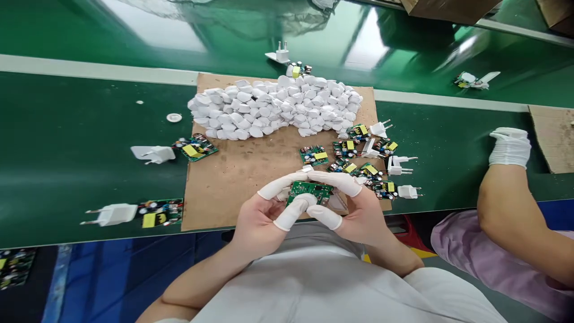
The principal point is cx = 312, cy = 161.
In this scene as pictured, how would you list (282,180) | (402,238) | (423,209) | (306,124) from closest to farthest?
(282,180) → (306,124) → (423,209) → (402,238)

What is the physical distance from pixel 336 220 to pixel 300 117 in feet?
0.722

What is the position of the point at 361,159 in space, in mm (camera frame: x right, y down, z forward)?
(105, -5, 301)

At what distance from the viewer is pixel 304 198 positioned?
15.8 centimetres

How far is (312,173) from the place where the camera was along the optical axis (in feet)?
0.543

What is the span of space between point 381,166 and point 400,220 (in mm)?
1398

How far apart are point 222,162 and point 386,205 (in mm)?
340

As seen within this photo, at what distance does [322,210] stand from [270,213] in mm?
75

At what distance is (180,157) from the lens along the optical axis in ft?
0.802

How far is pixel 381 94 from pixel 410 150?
0.192m

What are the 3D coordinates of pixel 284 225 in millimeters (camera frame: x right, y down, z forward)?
(-28, 87, 144)

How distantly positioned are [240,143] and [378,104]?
0.335 metres

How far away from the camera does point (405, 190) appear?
29.3 centimetres

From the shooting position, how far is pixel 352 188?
15.2 cm

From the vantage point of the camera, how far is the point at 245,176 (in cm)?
25.5

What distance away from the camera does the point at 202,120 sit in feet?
0.760

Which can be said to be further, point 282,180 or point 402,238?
point 402,238

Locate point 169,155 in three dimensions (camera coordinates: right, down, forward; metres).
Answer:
(-0.238, -0.012, 0.235)

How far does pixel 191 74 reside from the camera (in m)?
0.269

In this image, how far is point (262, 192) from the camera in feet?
0.523

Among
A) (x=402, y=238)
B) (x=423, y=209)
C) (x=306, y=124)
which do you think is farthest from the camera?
(x=402, y=238)

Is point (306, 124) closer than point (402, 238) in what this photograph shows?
Yes

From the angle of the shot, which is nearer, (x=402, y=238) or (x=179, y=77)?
(x=179, y=77)
